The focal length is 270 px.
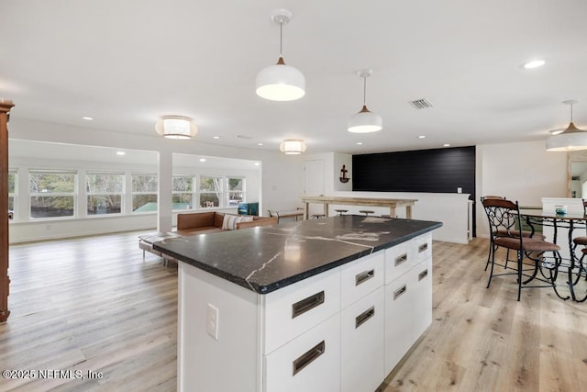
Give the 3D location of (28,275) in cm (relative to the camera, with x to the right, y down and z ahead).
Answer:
(-382, 115, 390)

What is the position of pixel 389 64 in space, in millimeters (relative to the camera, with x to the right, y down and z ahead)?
(810, -1109, 2285)

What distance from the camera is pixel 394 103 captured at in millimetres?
3352

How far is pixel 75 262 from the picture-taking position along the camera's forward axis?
463cm

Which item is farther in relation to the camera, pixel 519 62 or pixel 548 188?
pixel 548 188

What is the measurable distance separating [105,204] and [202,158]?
303 centimetres

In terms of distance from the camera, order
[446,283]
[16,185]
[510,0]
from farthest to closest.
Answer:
[16,185] → [446,283] → [510,0]

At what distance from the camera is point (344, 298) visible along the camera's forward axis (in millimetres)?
1333

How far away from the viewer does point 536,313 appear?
269 centimetres

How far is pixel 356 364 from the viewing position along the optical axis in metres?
1.43

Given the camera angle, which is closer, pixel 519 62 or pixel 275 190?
pixel 519 62

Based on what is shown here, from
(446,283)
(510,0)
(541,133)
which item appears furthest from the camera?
(541,133)

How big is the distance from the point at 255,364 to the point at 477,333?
2250 millimetres

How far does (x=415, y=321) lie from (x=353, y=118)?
5.61 ft

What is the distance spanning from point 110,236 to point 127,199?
140 centimetres

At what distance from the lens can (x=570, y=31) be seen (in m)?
1.77

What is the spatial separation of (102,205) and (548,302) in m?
9.64

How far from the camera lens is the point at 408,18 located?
5.40 ft

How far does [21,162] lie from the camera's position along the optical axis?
634 cm

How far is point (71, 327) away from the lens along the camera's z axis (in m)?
2.46

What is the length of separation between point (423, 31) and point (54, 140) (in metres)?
5.68

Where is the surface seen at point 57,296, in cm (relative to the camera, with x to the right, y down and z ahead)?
(-274, 117, 313)

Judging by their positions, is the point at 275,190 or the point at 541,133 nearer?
the point at 541,133
